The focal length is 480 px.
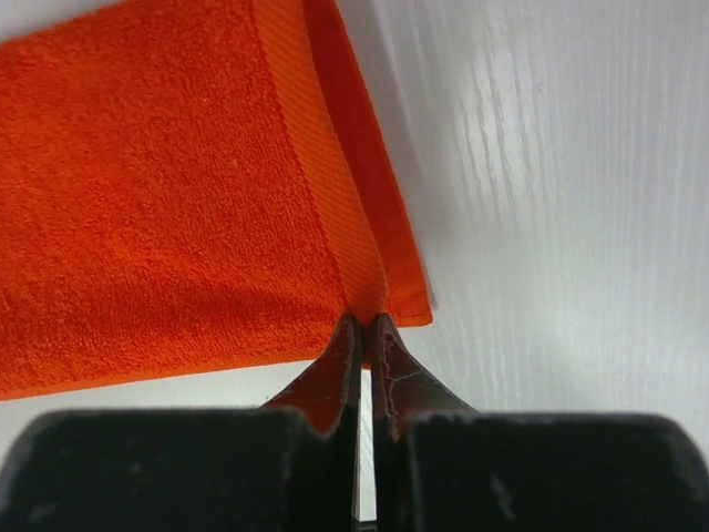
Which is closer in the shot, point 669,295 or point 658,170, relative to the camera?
point 658,170

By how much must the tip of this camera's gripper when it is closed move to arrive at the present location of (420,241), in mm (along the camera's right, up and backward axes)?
(19, 26, -20)

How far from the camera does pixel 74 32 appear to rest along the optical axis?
14.1 cm

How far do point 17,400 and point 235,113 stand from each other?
0.641 ft

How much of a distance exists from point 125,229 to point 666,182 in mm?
181

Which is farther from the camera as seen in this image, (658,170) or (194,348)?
(194,348)

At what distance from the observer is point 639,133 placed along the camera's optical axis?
141 mm

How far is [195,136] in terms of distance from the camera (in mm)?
152

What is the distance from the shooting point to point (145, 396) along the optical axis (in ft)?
0.732

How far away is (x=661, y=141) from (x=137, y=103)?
0.526 ft

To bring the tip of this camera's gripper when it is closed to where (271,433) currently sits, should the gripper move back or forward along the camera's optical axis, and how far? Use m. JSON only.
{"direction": "back", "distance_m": 0.115}

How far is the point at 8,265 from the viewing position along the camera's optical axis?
0.185m

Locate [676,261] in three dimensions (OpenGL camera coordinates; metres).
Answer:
(0.112, 0.002, -0.161)

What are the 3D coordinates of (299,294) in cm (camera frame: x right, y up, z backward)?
(-1.9, -1.0, -16.9)

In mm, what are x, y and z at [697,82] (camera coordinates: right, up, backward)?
(97, 52, -131)

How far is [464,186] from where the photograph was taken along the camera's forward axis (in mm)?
156

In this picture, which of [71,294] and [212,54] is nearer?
[212,54]

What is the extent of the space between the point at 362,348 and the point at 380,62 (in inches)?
3.24

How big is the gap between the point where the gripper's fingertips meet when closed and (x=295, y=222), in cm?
4.1

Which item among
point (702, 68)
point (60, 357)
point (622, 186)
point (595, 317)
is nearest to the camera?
point (702, 68)

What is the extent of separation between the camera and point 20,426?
0.824 ft

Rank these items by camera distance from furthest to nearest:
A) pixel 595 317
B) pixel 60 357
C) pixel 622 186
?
pixel 60 357, pixel 595 317, pixel 622 186

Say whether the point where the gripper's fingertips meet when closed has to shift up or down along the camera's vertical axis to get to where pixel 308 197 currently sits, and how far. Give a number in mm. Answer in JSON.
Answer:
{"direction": "up", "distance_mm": 39}

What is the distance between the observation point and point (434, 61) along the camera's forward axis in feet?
0.450

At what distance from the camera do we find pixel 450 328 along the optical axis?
0.188 m

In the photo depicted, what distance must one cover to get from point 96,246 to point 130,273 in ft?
0.048

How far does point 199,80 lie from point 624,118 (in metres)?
0.127
